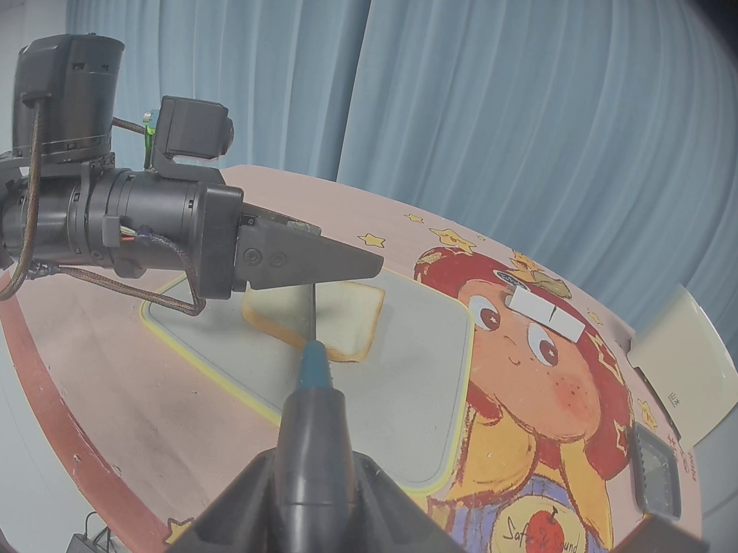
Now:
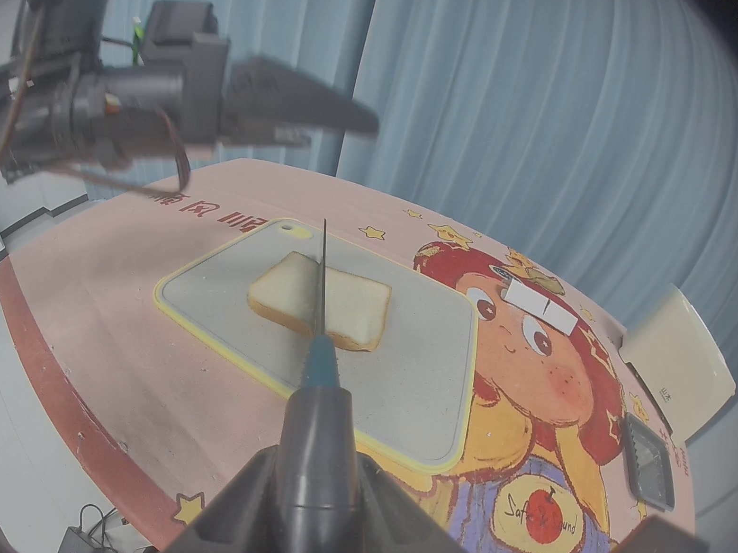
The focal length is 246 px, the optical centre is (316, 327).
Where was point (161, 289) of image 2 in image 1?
[147, 307]
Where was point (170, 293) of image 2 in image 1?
[157, 311]
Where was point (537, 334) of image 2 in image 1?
[543, 342]
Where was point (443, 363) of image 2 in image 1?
[443, 380]
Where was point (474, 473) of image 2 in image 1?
[473, 497]
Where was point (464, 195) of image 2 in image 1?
[467, 196]
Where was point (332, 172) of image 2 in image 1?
[332, 176]
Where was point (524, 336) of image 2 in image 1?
[529, 346]
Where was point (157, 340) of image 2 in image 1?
[149, 361]
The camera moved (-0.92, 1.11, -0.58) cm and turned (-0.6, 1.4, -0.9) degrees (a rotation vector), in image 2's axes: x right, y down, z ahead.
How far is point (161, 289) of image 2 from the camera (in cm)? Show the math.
Match in image 1: (147, 307)
Lens distortion: too large to triangulate
Depth ≈ 18.5 cm
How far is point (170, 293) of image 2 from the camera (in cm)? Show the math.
Match in image 1: (157, 311)
Lens distortion: too large to triangulate
Depth ≈ 18.4 cm
